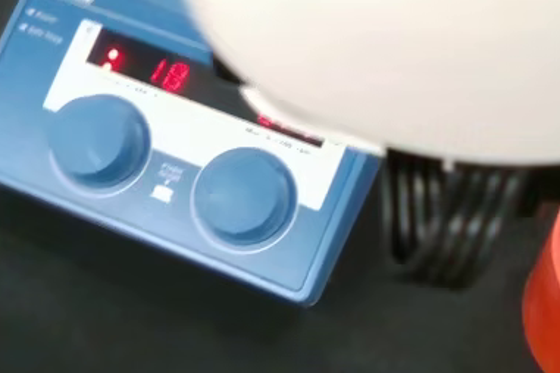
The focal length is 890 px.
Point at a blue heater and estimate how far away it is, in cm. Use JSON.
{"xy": [184, 157], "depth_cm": 34.8}
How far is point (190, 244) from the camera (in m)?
0.34
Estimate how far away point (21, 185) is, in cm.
35.8
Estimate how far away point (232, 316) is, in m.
0.36
